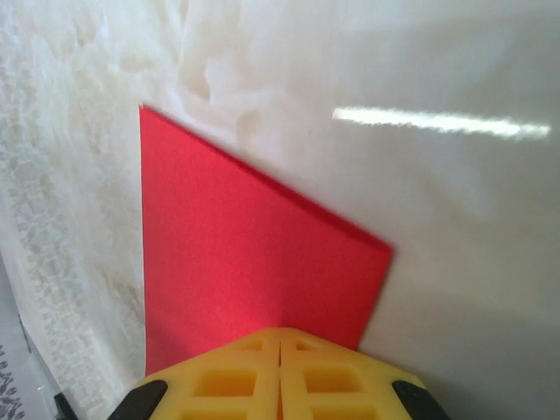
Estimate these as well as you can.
Query: Tell me how far into the scene the spot at (521, 379) sits, measured from the camera.
A. 11.1 centimetres
B. 2.6 centimetres
C. 1.3 centimetres
D. 5.4 centimetres
Result: D
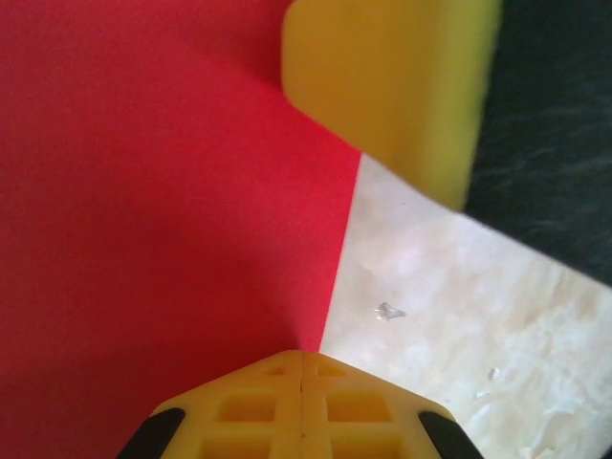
Query: Tell me how far into the scene the spot at (390, 310) sits, measured from the camera.
A. 24.8 centimetres
B. 11.6 centimetres
Result: B
